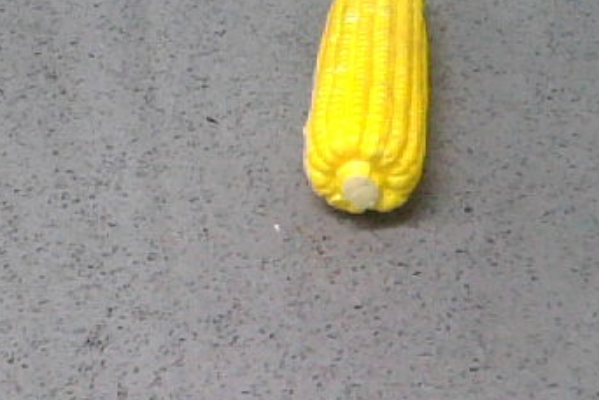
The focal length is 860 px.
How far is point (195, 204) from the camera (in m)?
0.376
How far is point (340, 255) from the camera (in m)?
0.358
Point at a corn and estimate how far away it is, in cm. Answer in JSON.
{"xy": [368, 120], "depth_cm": 34.2}
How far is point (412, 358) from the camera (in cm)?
32.6
